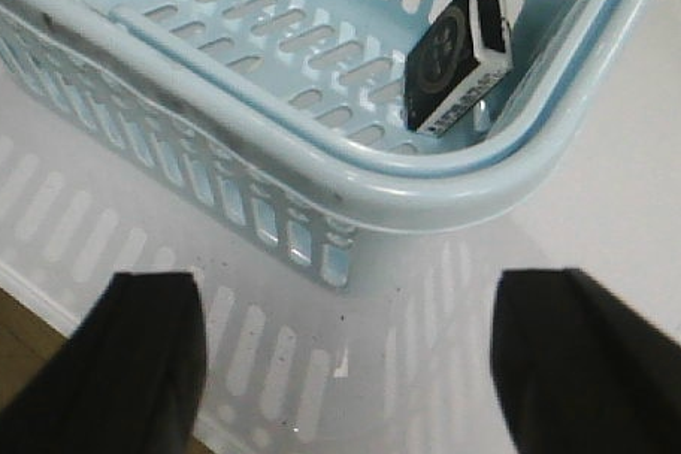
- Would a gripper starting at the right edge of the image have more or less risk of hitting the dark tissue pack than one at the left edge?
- more
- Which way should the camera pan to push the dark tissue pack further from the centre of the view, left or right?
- left
